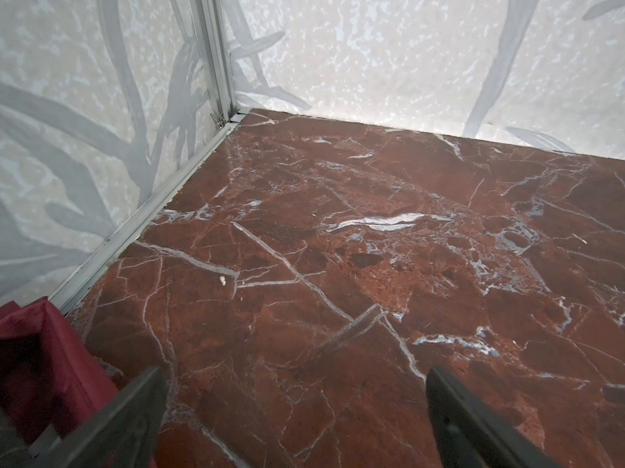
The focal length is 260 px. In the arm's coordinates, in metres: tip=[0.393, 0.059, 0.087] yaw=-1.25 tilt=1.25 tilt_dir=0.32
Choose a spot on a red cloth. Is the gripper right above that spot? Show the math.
Red cloth: at (36, 356)
Going straight down, the gripper lands at: (295, 433)
Gap right in the picture: about -0.149 m
Gap up in the picture: about 0.031 m
Picture right, in the arm's axes = (cos(yaw), sin(yaw)) = (cos(-1.25), sin(-1.25)) = (0.315, -0.949)
Picture up, in the arm's axes = (-sin(yaw), cos(yaw)) = (0.949, 0.315)
Move = gap right * picture right + gap up * picture up = -0.149 * (0.315, -0.949) + 0.031 * (0.949, 0.315) = (-0.018, 0.151) m
Goal = tip + move = (0.393, 0.059) + (-0.018, 0.151) = (0.375, 0.210) m
Distance to move = sqrt((-0.018)^2 + 0.151^2) = 0.152 m
Lined up (within 0.02 m)? 0.152 >= 0.02, so no
